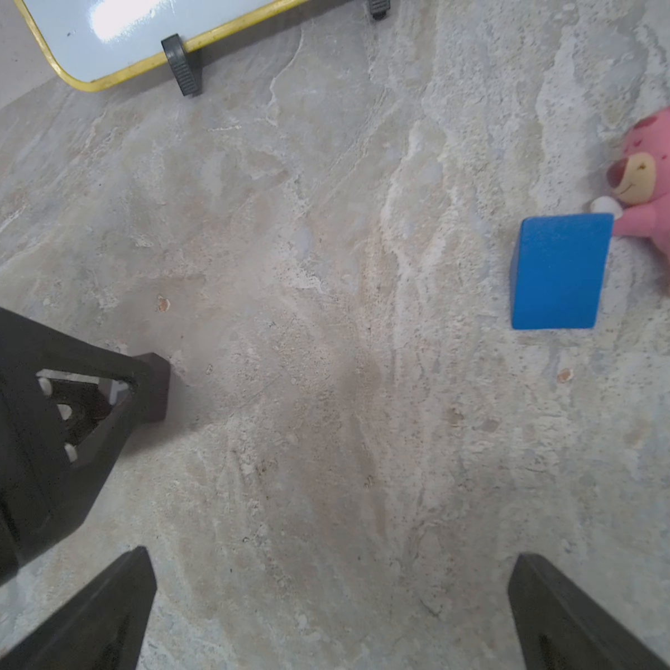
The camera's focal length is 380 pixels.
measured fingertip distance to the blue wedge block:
130 millimeters
